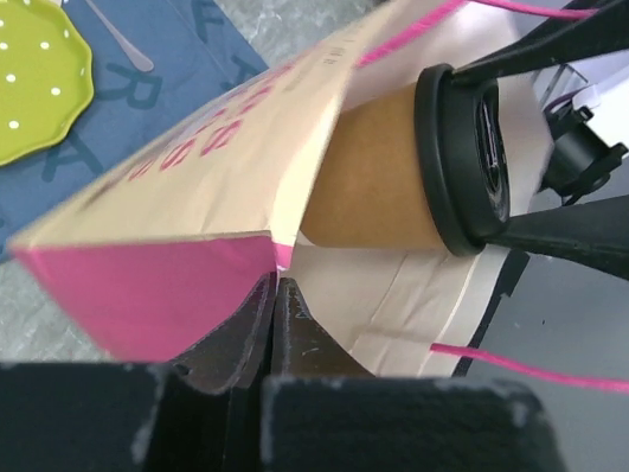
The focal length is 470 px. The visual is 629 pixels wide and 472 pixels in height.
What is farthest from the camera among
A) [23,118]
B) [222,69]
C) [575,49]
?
[222,69]

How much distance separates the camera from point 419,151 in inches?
7.17

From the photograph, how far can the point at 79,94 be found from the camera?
1.367 ft

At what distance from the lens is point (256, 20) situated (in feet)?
1.761

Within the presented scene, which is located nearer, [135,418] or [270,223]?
[135,418]

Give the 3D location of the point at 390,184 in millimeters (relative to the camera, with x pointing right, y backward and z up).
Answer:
(31, -195, 21)

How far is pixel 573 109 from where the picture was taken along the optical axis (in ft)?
1.429

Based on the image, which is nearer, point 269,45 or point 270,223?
point 270,223

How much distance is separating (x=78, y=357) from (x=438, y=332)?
29.0 centimetres

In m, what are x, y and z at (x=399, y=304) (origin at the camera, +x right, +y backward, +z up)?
(0.044, -0.242, -0.035)

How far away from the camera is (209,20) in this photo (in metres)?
0.507

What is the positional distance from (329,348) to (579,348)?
0.555m

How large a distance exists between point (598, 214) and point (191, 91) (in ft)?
1.281

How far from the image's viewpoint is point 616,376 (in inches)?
21.67

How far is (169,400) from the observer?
0.037 meters

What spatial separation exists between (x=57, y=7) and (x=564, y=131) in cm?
49.2

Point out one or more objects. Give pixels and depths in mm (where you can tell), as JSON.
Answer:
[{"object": "cup", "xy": [377, 177], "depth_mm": 198}, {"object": "bag", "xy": [217, 147]}]

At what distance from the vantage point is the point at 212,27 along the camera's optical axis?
1.658 ft
